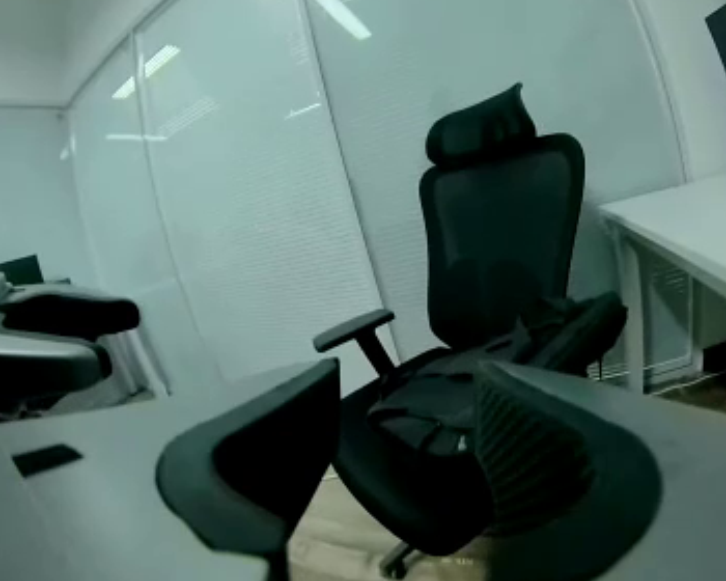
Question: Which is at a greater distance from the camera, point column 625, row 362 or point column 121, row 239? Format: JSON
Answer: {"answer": "point column 121, row 239"}

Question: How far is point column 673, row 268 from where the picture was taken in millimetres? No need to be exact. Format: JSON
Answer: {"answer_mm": 830}

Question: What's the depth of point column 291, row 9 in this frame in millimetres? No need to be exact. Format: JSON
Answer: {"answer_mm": 977}

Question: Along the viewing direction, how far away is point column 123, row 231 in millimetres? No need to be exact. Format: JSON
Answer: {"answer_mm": 1889}

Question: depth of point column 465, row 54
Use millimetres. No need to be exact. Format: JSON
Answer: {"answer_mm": 829}

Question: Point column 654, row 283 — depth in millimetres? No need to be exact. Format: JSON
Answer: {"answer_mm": 878}

